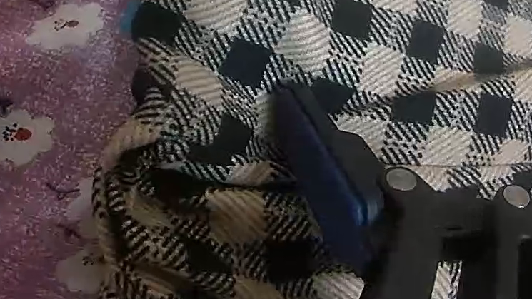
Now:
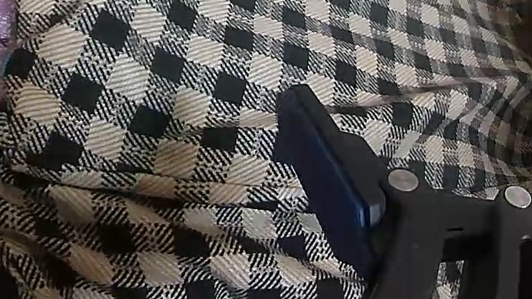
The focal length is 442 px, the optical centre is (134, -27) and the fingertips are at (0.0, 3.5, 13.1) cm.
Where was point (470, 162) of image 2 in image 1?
out of view
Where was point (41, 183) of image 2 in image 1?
[198, 188]
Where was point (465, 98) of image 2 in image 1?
out of view
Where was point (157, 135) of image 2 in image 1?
[336, 111]
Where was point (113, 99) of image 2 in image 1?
[284, 67]
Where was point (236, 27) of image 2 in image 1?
out of view
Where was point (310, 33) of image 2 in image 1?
out of view
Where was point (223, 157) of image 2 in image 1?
[417, 132]
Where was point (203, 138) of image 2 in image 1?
[394, 111]
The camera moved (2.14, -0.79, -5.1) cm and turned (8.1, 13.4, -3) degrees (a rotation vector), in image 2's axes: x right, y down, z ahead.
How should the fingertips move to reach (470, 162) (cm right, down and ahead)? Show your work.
Same point in image 1: out of view, so can't triangulate
Depth ≈ 16.6 cm
Right of the camera ≈ 17.7 cm
Down from the camera ≈ 10.0 cm
Offset = (right, down, depth) − fingertips = (17.7, 10.0, 16.6) − (0.0, 3.5, 13.1) = (17.7, 6.5, 3.5) cm
Would closing now pinch that exact spot? no
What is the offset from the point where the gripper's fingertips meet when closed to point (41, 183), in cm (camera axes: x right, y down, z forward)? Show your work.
Same point in image 1: (198, 188)
Lens distortion: noticeable, but triangulation still works here
With the camera's turn undone = (198, 188) rotated by (-8.1, -13.4, 3) degrees = (81, 271)
Parallax in y = 271 − 183 = 88 px
Pixels from centre = 271 − (-27) = 298 px
Depth = (focal length × move down − pixels from centre × move ahead) / parallax = (442 × (-0.79) − 298 × (-5.1)) / 88 = (-349.18 − (-1519.8)) / 88 = 1170.62 / 88 = 13.3 cm
Right of the camera ≈ -3.1 cm
Down from the camera ≈ 7.0 cm
Offset = (right, down, depth) − fingertips = (-3.1, 7.0, 13.3) − (0.0, 3.5, 13.1) = (-3.1, 3.5, 0.2) cm
Would closing now pinch that exact spot? no
